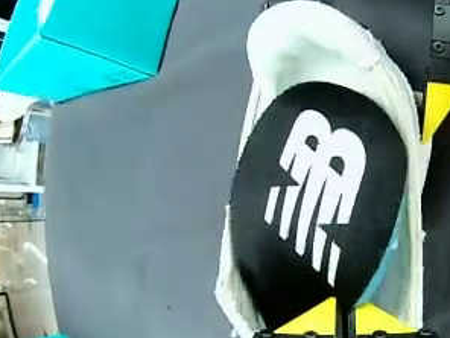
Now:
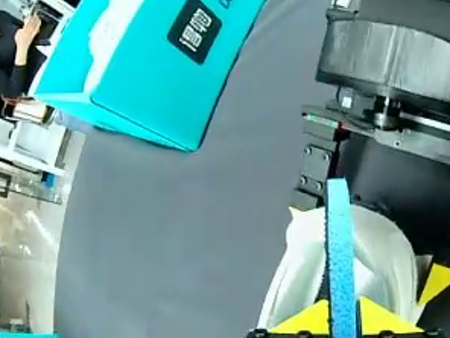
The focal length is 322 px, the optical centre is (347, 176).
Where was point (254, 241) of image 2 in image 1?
[228, 142]
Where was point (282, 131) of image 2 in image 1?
[240, 27]
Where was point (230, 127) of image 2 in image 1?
[187, 42]
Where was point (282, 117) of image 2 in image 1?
[238, 15]
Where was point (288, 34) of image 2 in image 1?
out of view
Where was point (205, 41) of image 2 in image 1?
out of view
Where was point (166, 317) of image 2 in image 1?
[154, 263]
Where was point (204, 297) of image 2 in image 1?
[187, 224]
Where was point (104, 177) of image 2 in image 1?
[72, 145]
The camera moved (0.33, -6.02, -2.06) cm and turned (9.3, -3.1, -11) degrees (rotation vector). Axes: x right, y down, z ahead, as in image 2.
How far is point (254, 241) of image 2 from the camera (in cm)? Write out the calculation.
Match in image 1: (228, 142)
Lens distortion: too large to triangulate
Estimated depth ~ 27.1 cm
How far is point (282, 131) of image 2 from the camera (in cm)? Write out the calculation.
Match in image 1: (240, 27)
Lens distortion: too large to triangulate
Estimated depth ~ 28.9 cm
